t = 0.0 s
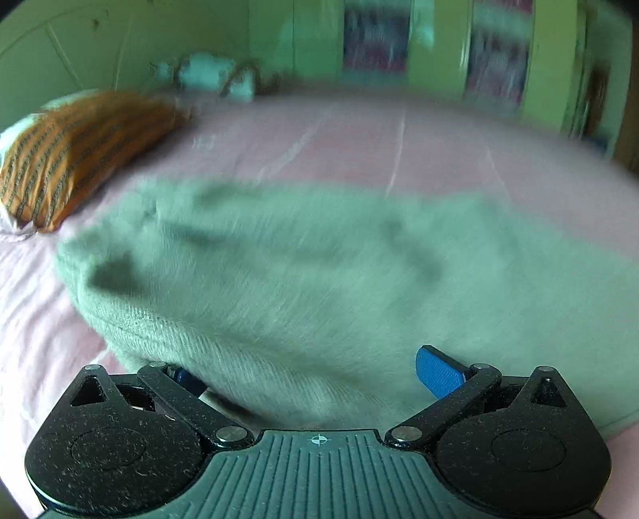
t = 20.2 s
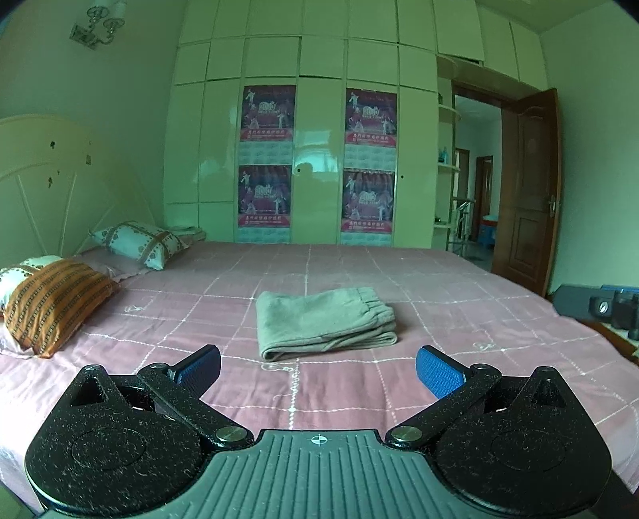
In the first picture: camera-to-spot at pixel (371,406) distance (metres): 0.13
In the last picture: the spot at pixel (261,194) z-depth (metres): 2.06
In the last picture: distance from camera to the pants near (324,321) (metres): 0.65
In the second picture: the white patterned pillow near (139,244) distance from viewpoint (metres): 1.04
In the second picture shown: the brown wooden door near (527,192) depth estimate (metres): 2.26
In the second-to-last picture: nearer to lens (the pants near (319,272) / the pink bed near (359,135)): pants
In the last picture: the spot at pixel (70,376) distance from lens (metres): 0.39
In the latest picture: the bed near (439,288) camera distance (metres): 0.96
